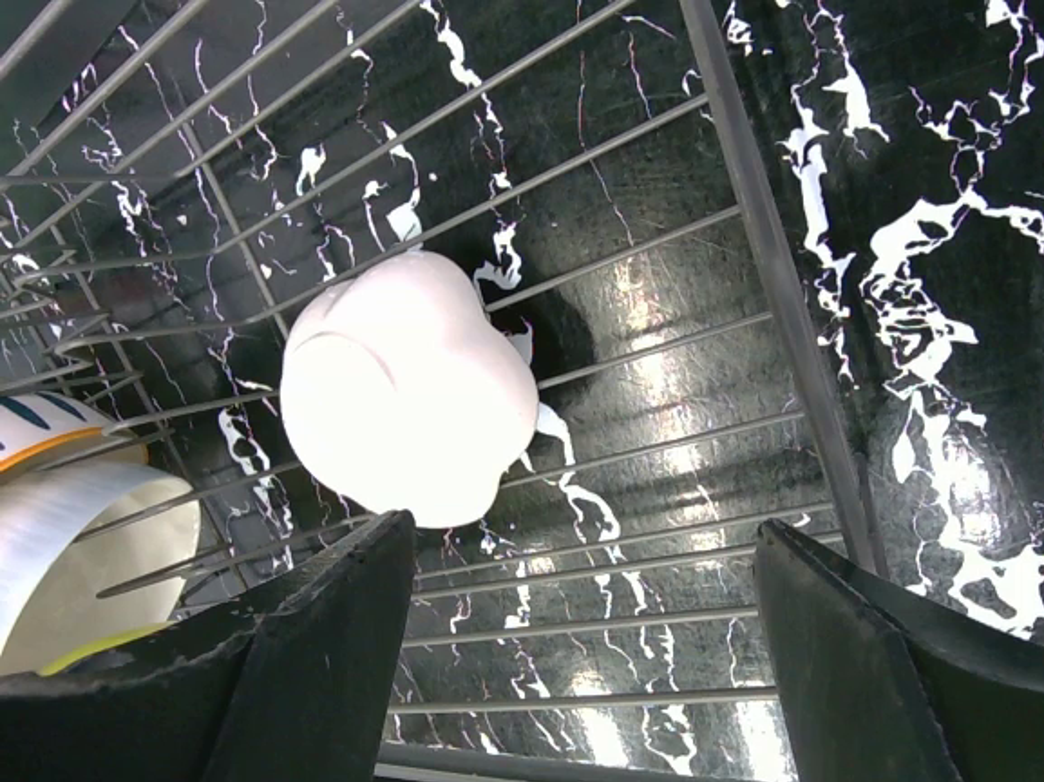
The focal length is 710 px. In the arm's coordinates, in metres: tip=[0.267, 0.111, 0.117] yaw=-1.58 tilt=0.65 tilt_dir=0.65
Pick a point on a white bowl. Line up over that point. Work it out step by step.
White bowl: at (29, 502)
Where the gripper would land: (715, 394)
Offset right in the picture ≈ -0.216 m
Offset up in the picture ≈ -0.035 m
Picture right, in the arm's axes = (cos(yaw), sin(yaw)) = (cos(-1.58), sin(-1.58)) = (-0.009, -1.000)
Picture up, in the arm's axes = (-sin(yaw), cos(yaw)) = (1.000, -0.009)
Move = offset right · picture right + offset up · picture up = -0.216 · (-0.009, -1.000) + (-0.035) · (1.000, -0.009) = (-0.033, 0.216) m
Goal = tip + move = (0.267, 0.111) + (-0.033, 0.216) = (0.234, 0.327) m
Length of the move = √((-0.033)² + 0.216²) = 0.219 m
Already lined up (within 0.02 m)? 0.219 ≥ 0.02, so no
